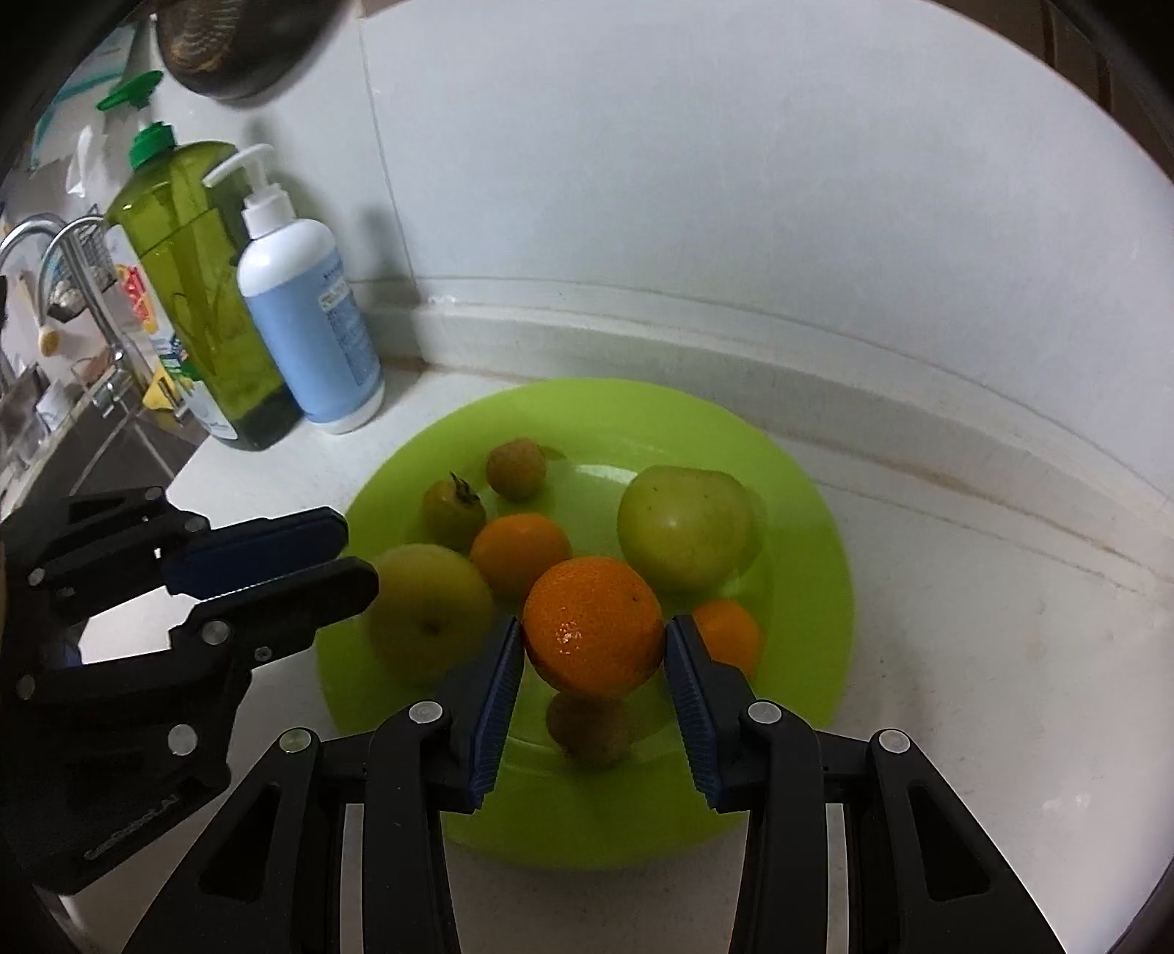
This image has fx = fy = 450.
**Does the orange seen at column 593, row 624 measure less than 6 cm from side to side?**
Yes.

**Does the small brownish fruit seen at column 515, row 468 measure less than 4 cm from side to side?**
Yes.

**Let me check the distance from the dish soap bottle seen at column 295, row 289 to the orange seen at column 593, row 624. In cm, please. Number only.**
21.1

